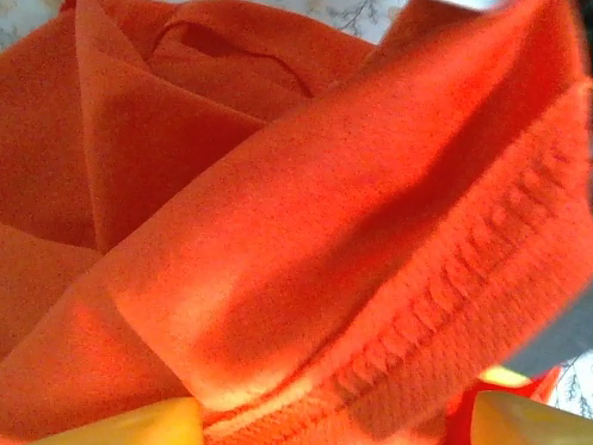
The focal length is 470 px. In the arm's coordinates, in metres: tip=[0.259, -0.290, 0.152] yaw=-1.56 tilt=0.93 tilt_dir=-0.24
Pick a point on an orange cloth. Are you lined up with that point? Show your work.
Orange cloth: at (272, 217)
Where the gripper would land, going straight down: (337, 418)
Offset right in the picture ≈ -0.020 m
Offset up in the picture ≈ 0.031 m
Picture right, in the arm's axes = (cos(yaw), sin(yaw)) = (cos(-1.56), sin(-1.56)) = (0.011, -1.000)
Picture up, in the arm's axes = (-sin(yaw), cos(yaw)) = (1.000, 0.011)
Move = offset right × picture right + offset up × picture up = -0.020 × (0.011, -1.000) + 0.031 × (1.000, 0.011) = (0.031, 0.020) m
New position = tip + move = (0.259, -0.290) + (0.031, 0.020) = (0.290, -0.270) m
Distance to move = √(0.031² + 0.020²) = 0.037 m
Lined up (within 0.02 m)? 0.037 ≥ 0.02, so no
